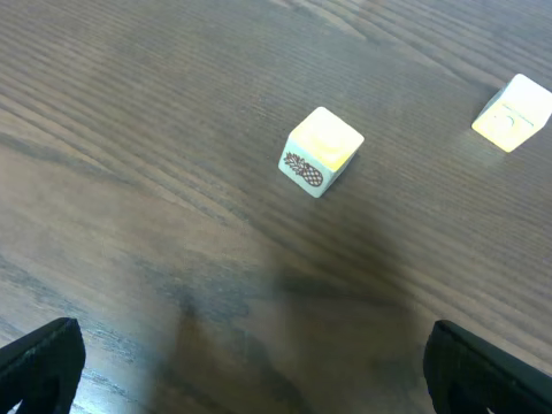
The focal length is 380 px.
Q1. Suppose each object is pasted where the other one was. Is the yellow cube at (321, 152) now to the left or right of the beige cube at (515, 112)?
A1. right

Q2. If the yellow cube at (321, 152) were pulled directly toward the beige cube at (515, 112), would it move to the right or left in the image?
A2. right

